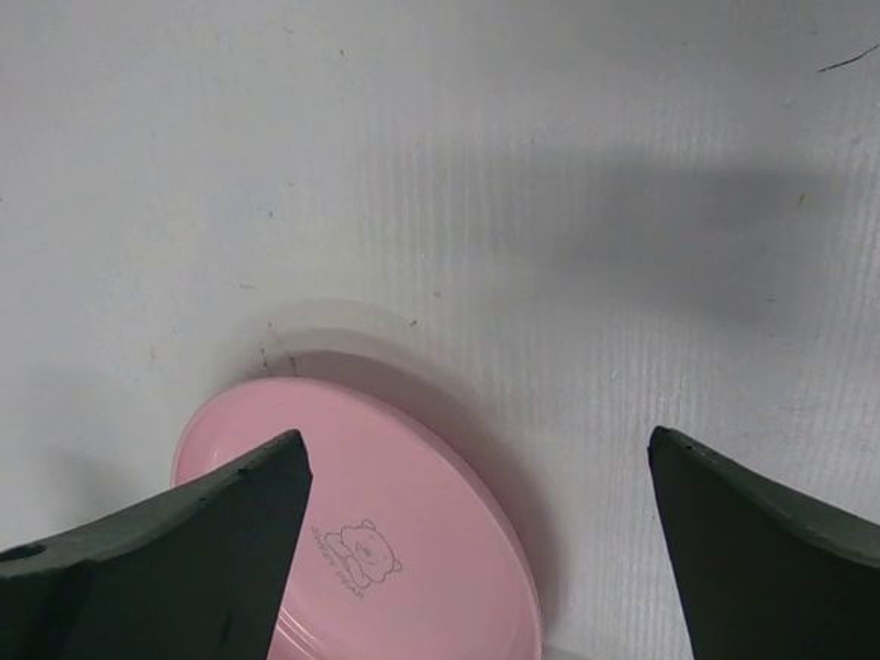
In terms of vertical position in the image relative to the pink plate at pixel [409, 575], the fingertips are further up.
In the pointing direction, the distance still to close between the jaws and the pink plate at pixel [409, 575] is 2.0 centimetres.
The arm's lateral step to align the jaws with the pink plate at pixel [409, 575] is 3.5 centimetres left.
